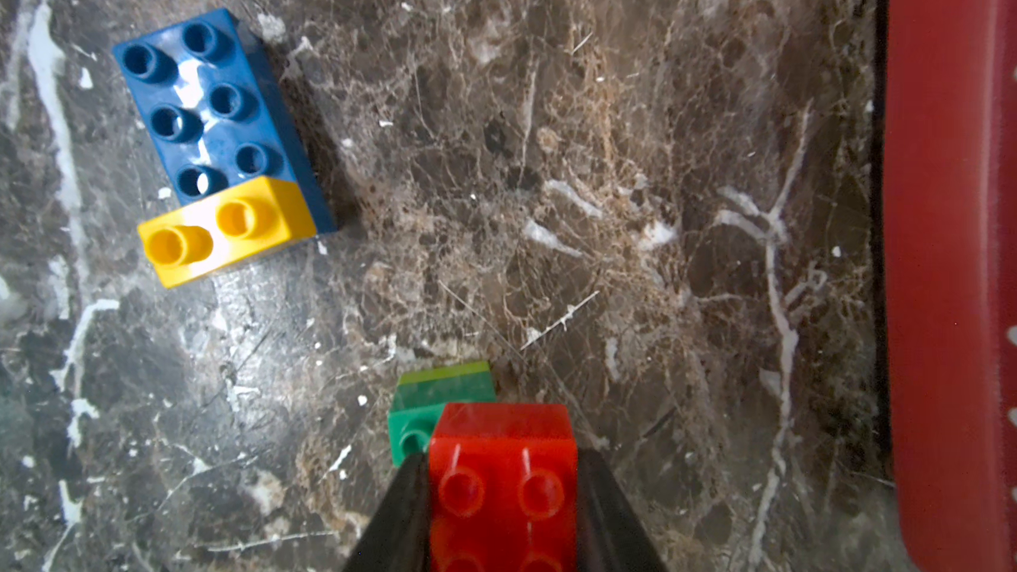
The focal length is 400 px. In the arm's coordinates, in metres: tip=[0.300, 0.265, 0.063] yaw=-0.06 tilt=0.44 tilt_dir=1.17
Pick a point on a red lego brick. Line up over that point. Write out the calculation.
Red lego brick: at (503, 449)
Spot straight below the gripper: (506, 473)
Gap right in the picture ≈ -0.003 m
Gap up in the picture ≈ 0.011 m
Picture right, in the arm's axes = (cos(yaw), sin(yaw)) = (cos(-0.06), sin(-0.06)) = (0.998, -0.060)
Picture up, in the arm's axes = (-sin(yaw), cos(yaw)) = (0.060, 0.998)
Move = gap right × picture right + gap up × picture up = -0.003 × (0.998, -0.060) + 0.011 × (0.060, 0.998) = (-0.002, 0.011) m
Goal = tip + move = (0.300, 0.265) + (-0.002, 0.011) = (0.298, 0.276) m
Distance to move = √((-0.002)² + 0.011²) = 0.011 m
Lined up before the move (within 0.02 m)? 0.011 < 0.02, so yes
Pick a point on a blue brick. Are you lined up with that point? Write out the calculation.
Blue brick: at (195, 68)
Spot straight below the gripper: (506, 473)
Gap right in the picture ≈ -0.084 m
Gap up in the picture ≈ 0.094 m
Picture right, in the arm's axes = (cos(yaw), sin(yaw)) = (cos(-0.06), sin(-0.06)) = (0.998, -0.060)
Picture up, in the arm's axes = (-sin(yaw), cos(yaw)) = (0.060, 0.998)
Move = gap right × picture right + gap up × picture up = -0.084 × (0.998, -0.060) + 0.094 × (0.060, 0.998) = (-0.078, 0.099) m
Goal = tip + move = (0.300, 0.265) + (-0.078, 0.099) = (0.222, 0.364) m
Distance to move = √((-0.078)² + 0.099²) = 0.126 m
Lined up (within 0.02 m)? 0.126 ≥ 0.02, so no
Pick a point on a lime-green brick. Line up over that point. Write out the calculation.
Lime-green brick: at (428, 389)
Spot straight below the gripper: (506, 473)
Gap right in the picture ≈ -0.019 m
Gap up in the picture ≈ 0.006 m
Picture right, in the arm's axes = (cos(yaw), sin(yaw)) = (cos(-0.06), sin(-0.06)) = (0.998, -0.060)
Picture up, in the arm's axes = (-sin(yaw), cos(yaw)) = (0.060, 0.998)
Move = gap right × picture right + gap up × picture up = -0.019 × (0.998, -0.060) + 0.006 × (0.060, 0.998) = (-0.019, 0.007) m
Goal = tip + move = (0.300, 0.265) + (-0.019, 0.007) = (0.281, 0.272) m
Distance to move = √((-0.019)² + 0.007²) = 0.02025 m
Lined up before the move (within 0.02 m)? 0.02025 ≥ 0.02, so no
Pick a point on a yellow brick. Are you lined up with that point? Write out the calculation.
Yellow brick: at (254, 216)
Spot straight below the gripper: (506, 473)
Gap right in the picture ≈ -0.058 m
Gap up in the picture ≈ 0.057 m
Picture right, in the arm's axes = (cos(yaw), sin(yaw)) = (cos(-0.06), sin(-0.06)) = (0.998, -0.060)
Picture up, in the arm's axes = (-sin(yaw), cos(yaw)) = (0.060, 0.998)
Move = gap right × picture right + gap up × picture up = -0.058 × (0.998, -0.060) + 0.057 × (0.060, 0.998) = (-0.054, 0.060) m
Goal = tip + move = (0.300, 0.265) + (-0.054, 0.060) = (0.246, 0.325) m
Distance to move = √((-0.054)² + 0.060²) = 0.081 m
Lined up (within 0.02 m)? 0.081 ≥ 0.02, so no
